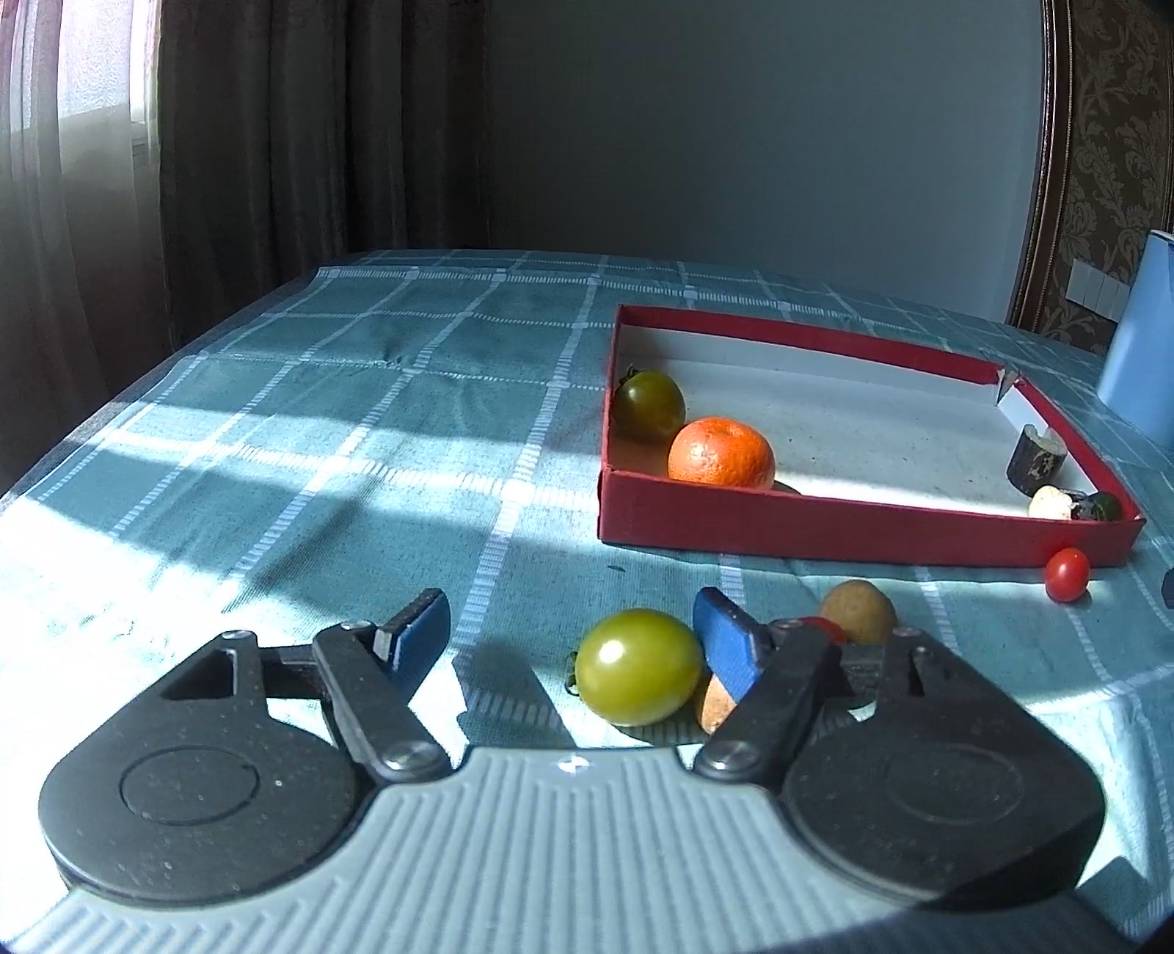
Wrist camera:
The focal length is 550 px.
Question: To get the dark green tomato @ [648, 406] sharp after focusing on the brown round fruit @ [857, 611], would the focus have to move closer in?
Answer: no

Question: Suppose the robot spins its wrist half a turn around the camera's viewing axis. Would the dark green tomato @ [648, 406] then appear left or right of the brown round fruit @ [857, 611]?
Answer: right

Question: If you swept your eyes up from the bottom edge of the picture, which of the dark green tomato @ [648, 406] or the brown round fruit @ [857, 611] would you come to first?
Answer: the brown round fruit

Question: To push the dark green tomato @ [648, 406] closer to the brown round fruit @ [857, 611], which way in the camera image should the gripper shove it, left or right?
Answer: right

